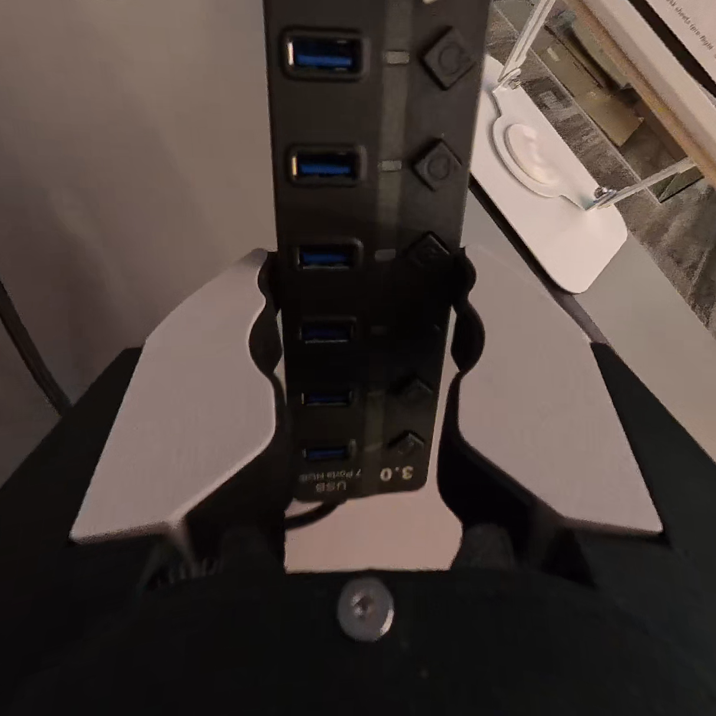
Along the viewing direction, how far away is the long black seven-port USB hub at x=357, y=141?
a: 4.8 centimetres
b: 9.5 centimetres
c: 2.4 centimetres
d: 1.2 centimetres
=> b
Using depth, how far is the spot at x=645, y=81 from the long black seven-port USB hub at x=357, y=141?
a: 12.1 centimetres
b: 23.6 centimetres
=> b
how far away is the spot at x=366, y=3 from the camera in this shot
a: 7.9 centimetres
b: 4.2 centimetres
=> a
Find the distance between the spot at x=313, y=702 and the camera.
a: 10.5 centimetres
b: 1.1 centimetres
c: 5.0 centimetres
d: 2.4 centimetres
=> c
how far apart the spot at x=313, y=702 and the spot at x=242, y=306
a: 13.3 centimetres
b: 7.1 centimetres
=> b
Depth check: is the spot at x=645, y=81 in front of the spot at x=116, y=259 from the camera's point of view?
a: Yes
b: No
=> b
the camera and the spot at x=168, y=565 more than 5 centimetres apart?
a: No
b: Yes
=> b
